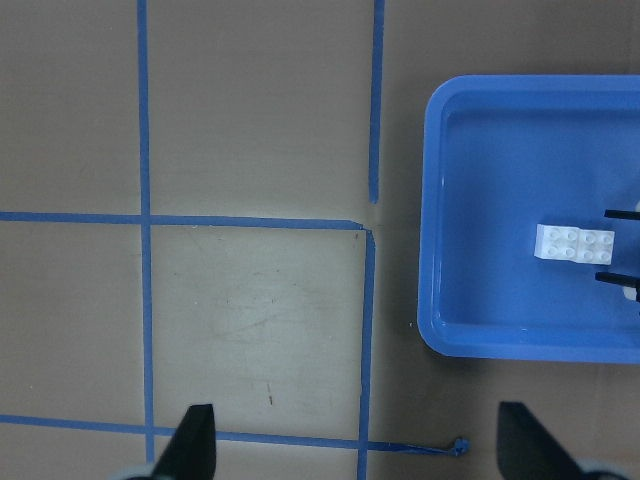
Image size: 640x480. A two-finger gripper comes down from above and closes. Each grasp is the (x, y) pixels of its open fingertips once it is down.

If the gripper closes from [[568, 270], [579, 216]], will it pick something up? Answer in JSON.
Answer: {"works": true}

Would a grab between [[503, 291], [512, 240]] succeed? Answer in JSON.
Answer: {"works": false, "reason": "misses"}

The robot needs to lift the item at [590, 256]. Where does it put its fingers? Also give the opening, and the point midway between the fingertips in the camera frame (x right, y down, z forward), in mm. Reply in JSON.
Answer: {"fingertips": [[565, 270], [574, 215]], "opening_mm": 55, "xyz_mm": [243, 4, 457]}

